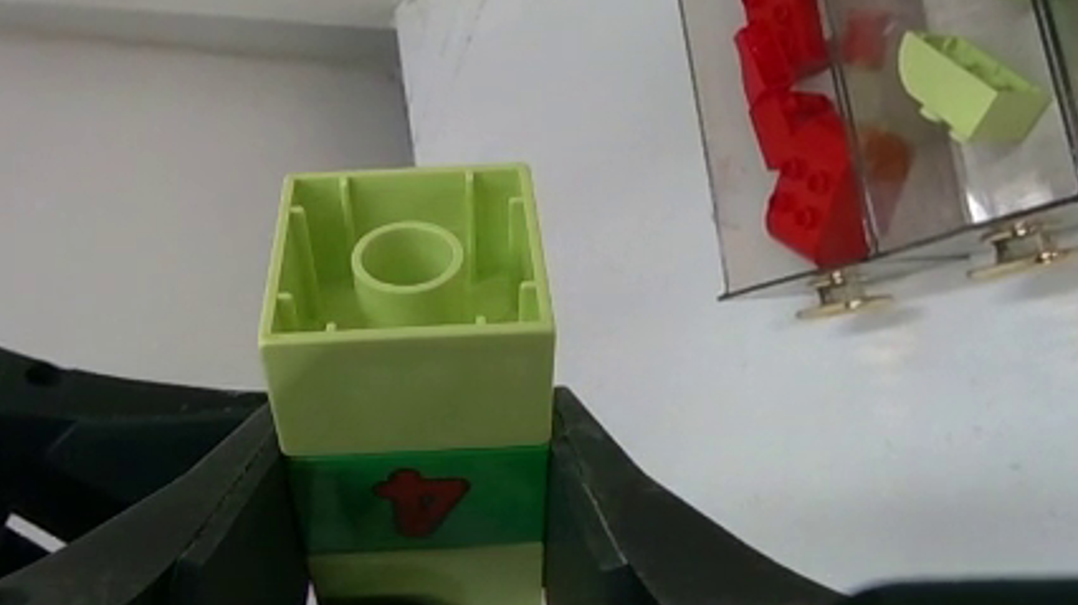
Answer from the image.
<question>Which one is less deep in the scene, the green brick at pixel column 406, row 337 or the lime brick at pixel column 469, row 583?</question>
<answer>green brick</answer>
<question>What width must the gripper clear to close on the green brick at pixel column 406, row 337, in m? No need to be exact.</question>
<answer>0.03</answer>
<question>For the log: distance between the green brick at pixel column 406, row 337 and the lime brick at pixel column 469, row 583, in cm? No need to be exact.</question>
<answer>4</answer>
